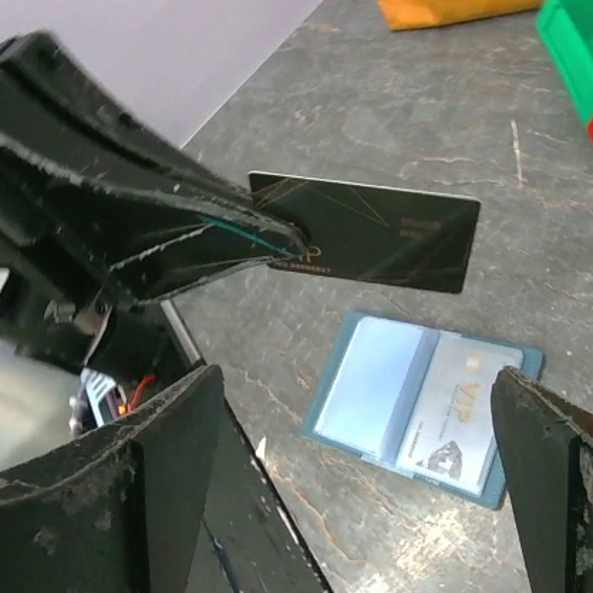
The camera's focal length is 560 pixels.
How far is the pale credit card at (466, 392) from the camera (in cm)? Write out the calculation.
Physical span ≈ 9.4 cm
Edges: (437, 479), (483, 343)
Apparent span = √((483 − 437)² + (479 − 343)²) = 144 px
Distance = focal length × physical span ÷ apparent span = 560 × 9.4 ÷ 144 = 36.6 cm
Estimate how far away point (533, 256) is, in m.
0.39
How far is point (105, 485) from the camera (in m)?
0.08
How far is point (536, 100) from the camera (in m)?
0.45
